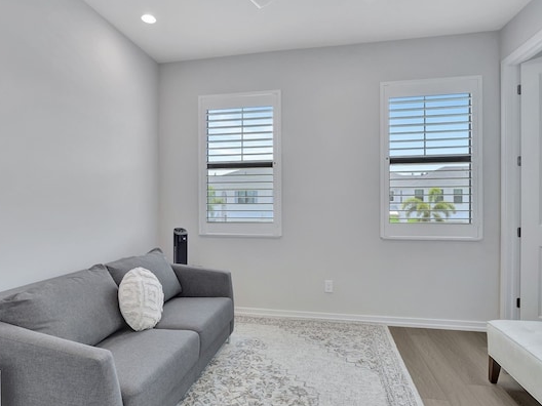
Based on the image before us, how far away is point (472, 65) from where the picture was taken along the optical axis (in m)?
3.20

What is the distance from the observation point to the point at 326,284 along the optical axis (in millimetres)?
3411

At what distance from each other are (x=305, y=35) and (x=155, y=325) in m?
2.89

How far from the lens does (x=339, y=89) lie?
3.41 meters

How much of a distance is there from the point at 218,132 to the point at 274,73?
888 millimetres

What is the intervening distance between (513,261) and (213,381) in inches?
111

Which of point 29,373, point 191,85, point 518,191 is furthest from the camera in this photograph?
point 191,85

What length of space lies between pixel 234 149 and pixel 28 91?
1.91 m

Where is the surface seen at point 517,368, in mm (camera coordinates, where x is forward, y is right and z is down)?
(1907, 1436, 966)

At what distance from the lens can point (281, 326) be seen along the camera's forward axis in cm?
320

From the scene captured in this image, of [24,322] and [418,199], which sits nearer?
[24,322]

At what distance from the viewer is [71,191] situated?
2.43 m

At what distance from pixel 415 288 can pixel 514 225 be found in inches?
41.4

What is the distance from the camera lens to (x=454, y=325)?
3206 millimetres

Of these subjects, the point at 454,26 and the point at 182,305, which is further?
the point at 454,26

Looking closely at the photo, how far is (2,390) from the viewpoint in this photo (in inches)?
56.1

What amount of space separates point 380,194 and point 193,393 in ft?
7.95

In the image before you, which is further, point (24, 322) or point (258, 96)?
point (258, 96)

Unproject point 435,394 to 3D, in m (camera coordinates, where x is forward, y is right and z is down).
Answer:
(2.12, 1.07, 1.25)

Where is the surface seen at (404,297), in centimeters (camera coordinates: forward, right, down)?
(330, 135, 96)

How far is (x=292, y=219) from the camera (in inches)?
137

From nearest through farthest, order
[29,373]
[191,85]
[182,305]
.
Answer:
[29,373], [182,305], [191,85]

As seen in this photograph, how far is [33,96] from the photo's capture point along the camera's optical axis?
2.13 metres
